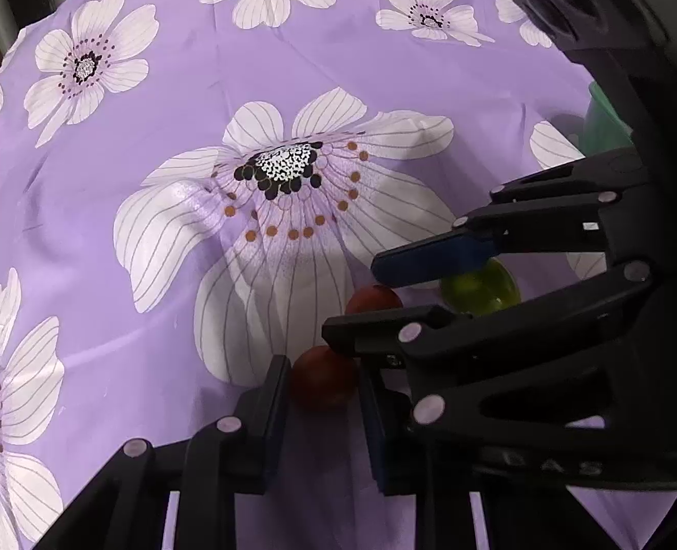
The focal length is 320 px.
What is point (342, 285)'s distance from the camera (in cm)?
15.8

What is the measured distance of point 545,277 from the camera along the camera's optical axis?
0.161 m

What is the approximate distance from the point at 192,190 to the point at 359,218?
9.4 centimetres

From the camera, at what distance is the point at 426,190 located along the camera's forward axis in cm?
18.7

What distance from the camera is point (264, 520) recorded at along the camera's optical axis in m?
0.096

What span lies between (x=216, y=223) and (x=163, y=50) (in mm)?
392

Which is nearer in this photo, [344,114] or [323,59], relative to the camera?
[344,114]

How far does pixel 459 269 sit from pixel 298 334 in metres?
0.078

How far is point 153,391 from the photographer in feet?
0.410

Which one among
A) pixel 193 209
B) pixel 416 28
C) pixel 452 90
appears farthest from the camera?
pixel 416 28

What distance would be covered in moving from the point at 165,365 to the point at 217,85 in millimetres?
294

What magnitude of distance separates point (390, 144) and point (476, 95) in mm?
157

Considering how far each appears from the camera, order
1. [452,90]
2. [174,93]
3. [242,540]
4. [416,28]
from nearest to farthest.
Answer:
[242,540]
[452,90]
[174,93]
[416,28]

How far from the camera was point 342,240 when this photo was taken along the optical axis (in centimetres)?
17.1

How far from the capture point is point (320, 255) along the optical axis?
0.165m

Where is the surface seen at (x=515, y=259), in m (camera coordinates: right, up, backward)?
(0.107, 0.010, -0.168)

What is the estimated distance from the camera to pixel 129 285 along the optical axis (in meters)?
0.153

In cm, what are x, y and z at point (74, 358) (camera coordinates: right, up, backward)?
(-15.6, -4.8, -13.3)

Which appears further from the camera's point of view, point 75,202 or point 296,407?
point 75,202

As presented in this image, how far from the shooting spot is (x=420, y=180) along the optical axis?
18.7 centimetres

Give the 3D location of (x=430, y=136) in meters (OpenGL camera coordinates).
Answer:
(0.061, 0.091, -0.187)

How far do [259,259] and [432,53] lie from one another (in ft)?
1.161

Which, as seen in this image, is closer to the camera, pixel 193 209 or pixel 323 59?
pixel 193 209
